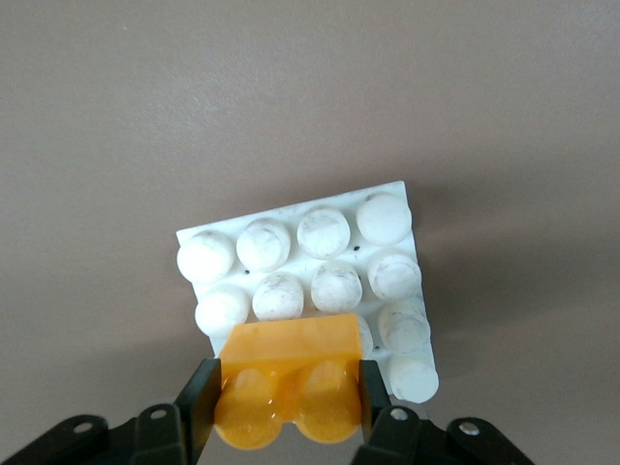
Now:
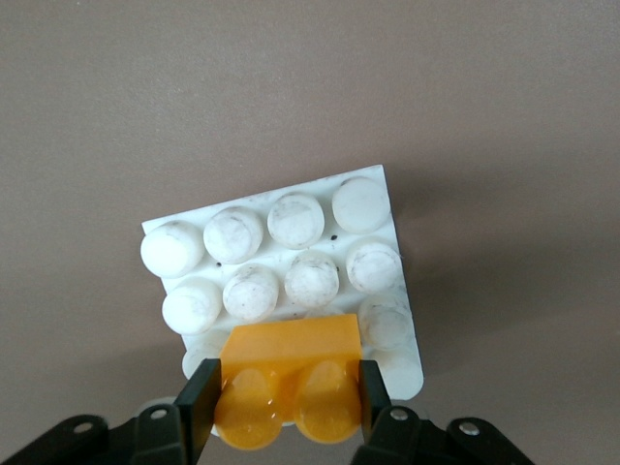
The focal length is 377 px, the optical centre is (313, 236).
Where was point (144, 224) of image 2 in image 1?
[178, 233]
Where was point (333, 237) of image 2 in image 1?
[356, 248]
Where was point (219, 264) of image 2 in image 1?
[247, 272]
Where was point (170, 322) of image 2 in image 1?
[201, 325]
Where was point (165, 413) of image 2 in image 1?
on the gripper
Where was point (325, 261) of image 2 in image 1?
[350, 270]
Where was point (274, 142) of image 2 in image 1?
[303, 158]
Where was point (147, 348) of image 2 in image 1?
[176, 349]
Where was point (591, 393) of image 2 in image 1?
[595, 398]
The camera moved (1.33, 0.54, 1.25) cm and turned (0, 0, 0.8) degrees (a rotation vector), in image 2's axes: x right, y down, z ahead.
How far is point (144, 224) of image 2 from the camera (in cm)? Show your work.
Match in image 1: (178, 233)
Lens distortion: small
With the camera's turn undone = (178, 233) rotated by (0, 0, -0.8) degrees = (178, 235)
Shift in x = 178 − 144 = 34 px
Pixels from centre = 178 − 313 = -135 px
Depth = (focal length × move right − pixels from centre × move ahead) ÷ shift = (377 × 1.33 − (-135) × 1.25) ÷ 34 = (501.41 − (-168.75)) ÷ 34 = 670.16 ÷ 34 = 19.7 cm
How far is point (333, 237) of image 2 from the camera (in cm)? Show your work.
Match in image 1: (356, 248)
Lens distortion: small
With the camera's turn undone = (356, 248) rotated by (0, 0, -0.8) degrees = (356, 247)
Shift in x = 356 − 333 = 23 px
Pixels from centre = 356 − 313 = 43 px
Depth = (focal length × move right − pixels from centre × move ahead) ÷ shift = (377 × 1.33 − 43 × 1.25) ÷ 23 = (501.41 − 53.75) ÷ 23 = 447.66 ÷ 23 = 19.5 cm
